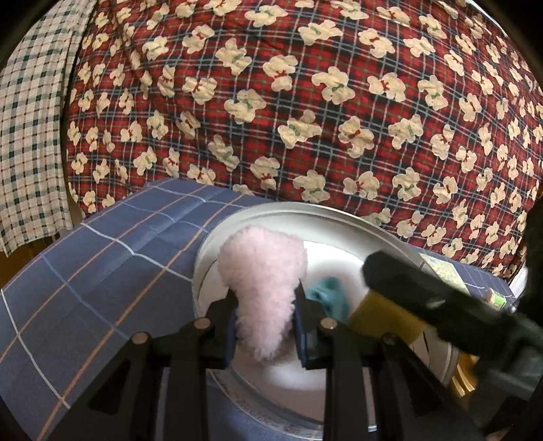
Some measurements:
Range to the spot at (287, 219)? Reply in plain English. The spot at (287, 219) appears at a camera distance of 0.280 m.
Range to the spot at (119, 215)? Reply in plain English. The spot at (119, 215) appears at a camera distance of 0.274 m.
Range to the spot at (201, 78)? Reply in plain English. The spot at (201, 78) appears at a camera distance of 0.307 m.
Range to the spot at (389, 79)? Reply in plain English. The spot at (389, 79) appears at a camera distance of 0.242 m.
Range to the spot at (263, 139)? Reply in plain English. The spot at (263, 139) appears at a camera distance of 0.358 m.
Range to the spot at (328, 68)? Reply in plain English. The spot at (328, 68) appears at a camera distance of 0.262 m.
